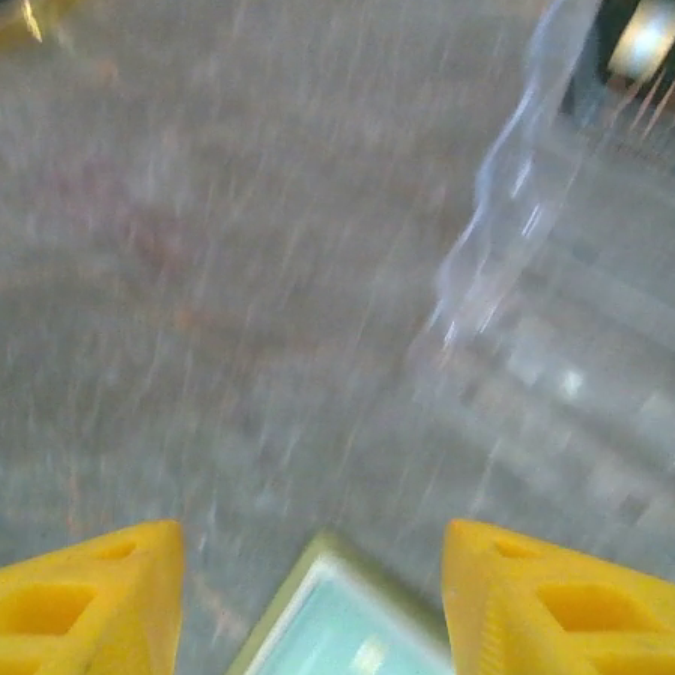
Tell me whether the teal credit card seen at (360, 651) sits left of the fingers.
No.
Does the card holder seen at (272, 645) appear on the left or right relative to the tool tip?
left
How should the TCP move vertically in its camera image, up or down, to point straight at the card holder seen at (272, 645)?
down
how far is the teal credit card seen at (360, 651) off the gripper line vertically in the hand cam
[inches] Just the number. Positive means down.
4.1
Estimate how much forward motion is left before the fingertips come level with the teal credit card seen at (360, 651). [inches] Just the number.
2.2
